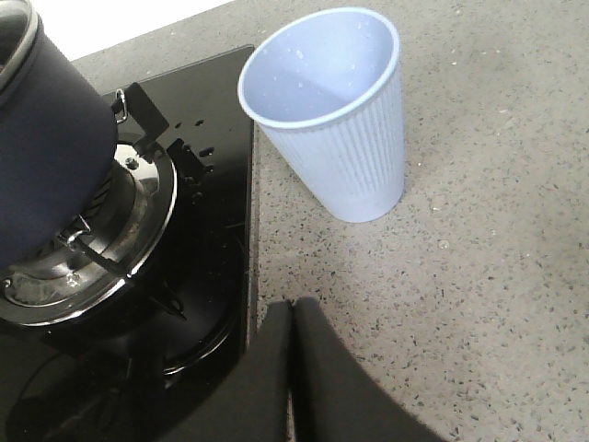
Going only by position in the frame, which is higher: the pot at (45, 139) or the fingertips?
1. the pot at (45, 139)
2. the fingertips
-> 1
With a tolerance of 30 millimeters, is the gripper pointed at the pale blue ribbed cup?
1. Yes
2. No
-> 2
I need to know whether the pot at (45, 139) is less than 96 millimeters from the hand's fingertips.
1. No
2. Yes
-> 1
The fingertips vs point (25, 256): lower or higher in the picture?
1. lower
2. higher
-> 1
